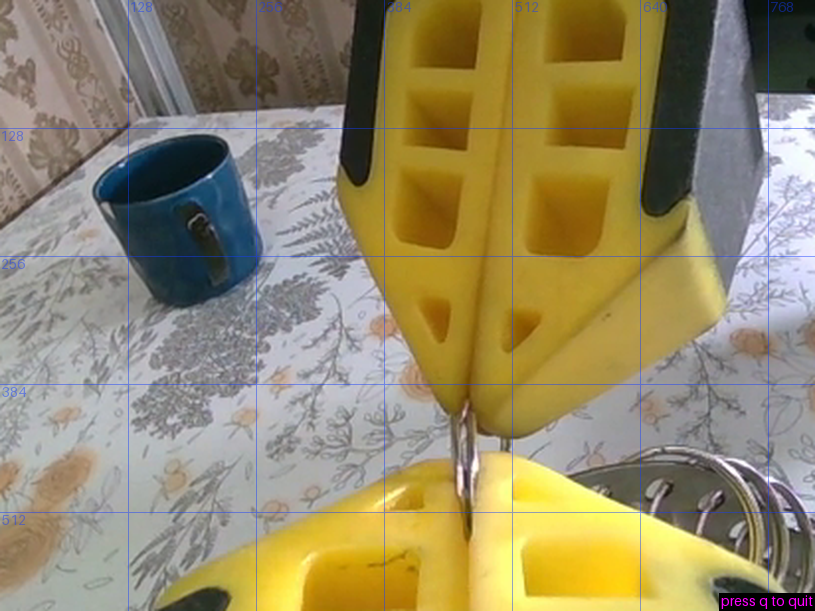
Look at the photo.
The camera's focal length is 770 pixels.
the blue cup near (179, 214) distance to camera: 464 mm
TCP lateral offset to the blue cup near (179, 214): Left 170 mm
